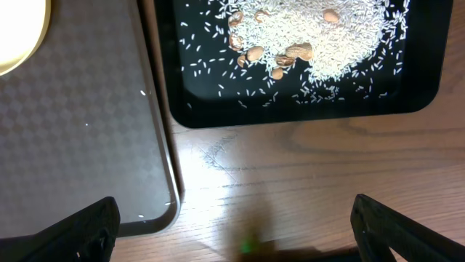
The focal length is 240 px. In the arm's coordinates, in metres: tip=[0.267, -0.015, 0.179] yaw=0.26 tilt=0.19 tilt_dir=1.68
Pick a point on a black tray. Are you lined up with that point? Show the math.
Black tray: pixel (410, 86)
Going straight down, the gripper lands at: (226, 128)
Error right in the image ≈ 0.208 m
Error up in the image ≈ 0.043 m
Image right, in the arm's axes = (cos(yaw), sin(yaw)) = (cos(0.26), sin(0.26)) = (0.966, 0.257)
Image up, in the arm's axes = (-sin(yaw), cos(yaw)) = (-0.257, 0.966)
Move = error right × image right + error up × image up = 0.208 × (0.966, 0.257) + 0.043 × (-0.257, 0.966) = (0.190, 0.095) m
New position = tip + move = (0.267, -0.015) + (0.190, 0.095) = (0.457, 0.080) m
Distance to move = √(0.190² + 0.095²) = 0.212 m
Lined up (within 0.02 m)? 0.212 ≥ 0.02, so no
